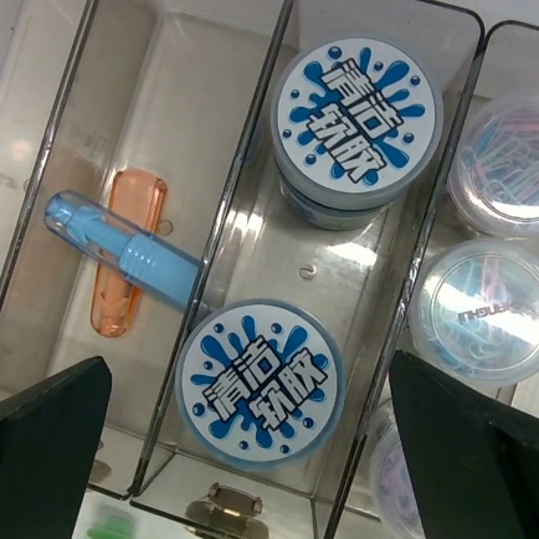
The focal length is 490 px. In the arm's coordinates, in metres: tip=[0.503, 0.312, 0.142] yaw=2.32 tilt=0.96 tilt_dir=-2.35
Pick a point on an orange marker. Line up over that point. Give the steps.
Orange marker: pixel (137, 191)
Going straight down, the gripper lands at: (257, 361)
Error right in the image: about -0.064 m
Error up in the image: about 0.083 m
Image right, in the arm's axes = (cos(yaw), sin(yaw)) = (cos(2.32), sin(2.32)) = (-0.681, 0.732)
Image up, in the arm's axes = (-sin(yaw), cos(yaw)) = (-0.732, -0.681)
Move = error right * image right + error up * image up = -0.064 * (-0.681, 0.732) + 0.083 * (-0.732, -0.681) = (-0.017, -0.103) m
Goal = tip + move = (0.503, 0.312) + (-0.017, -0.103) = (0.486, 0.209) m
Distance to move = sqrt((-0.017)^2 + (-0.103)^2) = 0.104 m
Lined up already (within 0.02 m)? 0.104 >= 0.02, so no
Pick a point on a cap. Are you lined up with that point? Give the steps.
Cap: pixel (488, 309)
Going straight down, the gripper lands at: (257, 361)
Error right in the image: about 0.091 m
Error up in the image: about 0.019 m
Image right, in the arm's axes = (cos(yaw), sin(yaw)) = (cos(2.32), sin(2.32)) = (-0.681, 0.732)
Image up, in the arm's axes = (-sin(yaw), cos(yaw)) = (-0.732, -0.681)
Move = error right * image right + error up * image up = 0.091 * (-0.681, 0.732) + 0.019 * (-0.732, -0.681) = (-0.076, 0.054) m
Goal = tip + move = (0.503, 0.312) + (-0.076, 0.054) = (0.427, 0.366) m
Distance to move = sqrt((-0.076)^2 + 0.054^2) = 0.093 m
Lined up (within 0.02 m)? 0.093 >= 0.02, so no
